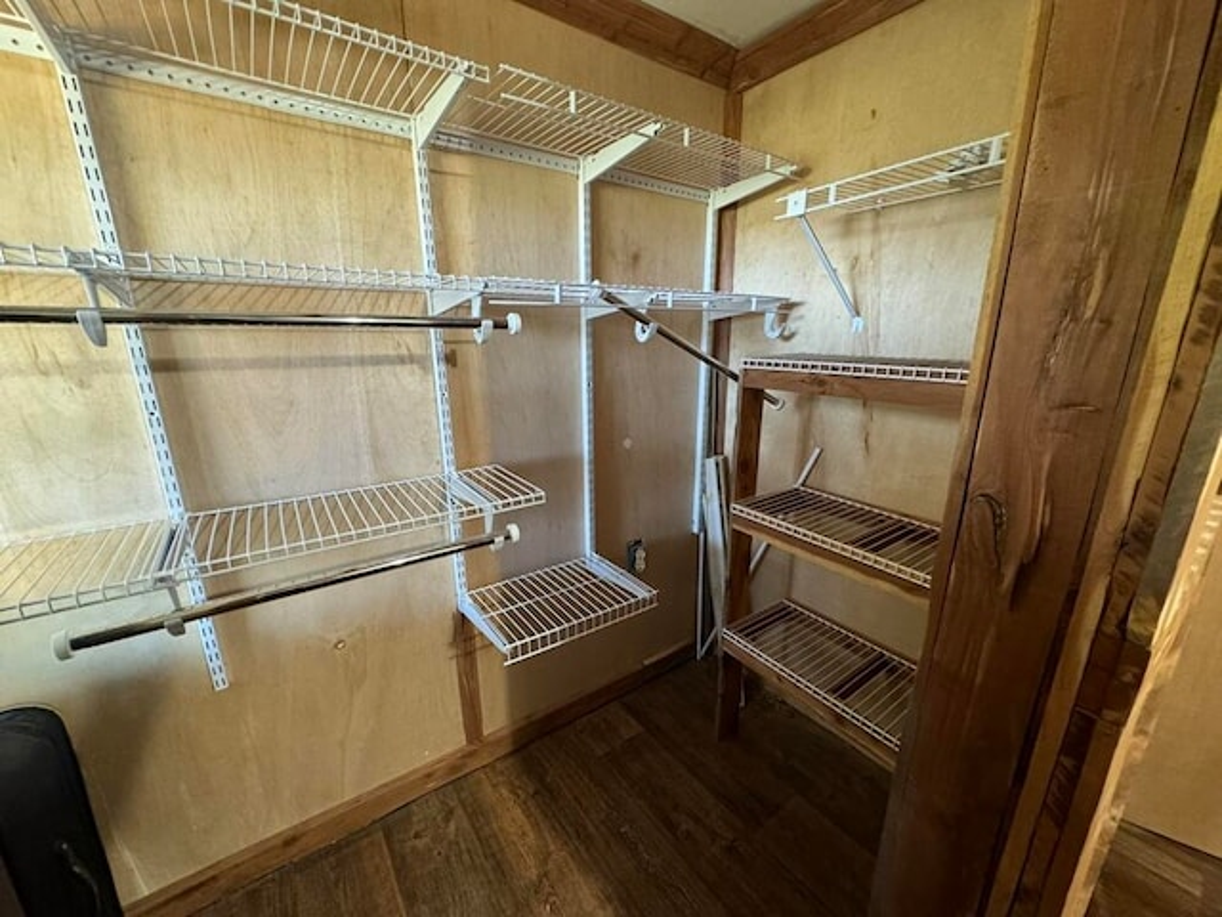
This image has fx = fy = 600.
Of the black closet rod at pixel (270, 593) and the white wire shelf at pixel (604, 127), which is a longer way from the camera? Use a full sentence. Depth comparison of the black closet rod at pixel (270, 593) and the white wire shelf at pixel (604, 127): the farther is the white wire shelf.
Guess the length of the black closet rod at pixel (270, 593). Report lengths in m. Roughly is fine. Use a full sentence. The longest measurement of the black closet rod at pixel (270, 593) is around 0.9 meters.
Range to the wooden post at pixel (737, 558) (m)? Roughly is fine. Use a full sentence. The wooden post at pixel (737, 558) has a depth from the camera of 1.8 meters.
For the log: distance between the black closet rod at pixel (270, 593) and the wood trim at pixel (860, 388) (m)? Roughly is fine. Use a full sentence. The estimated distance from the wood trim at pixel (860, 388) to the black closet rod at pixel (270, 593) is 1.4 meters.
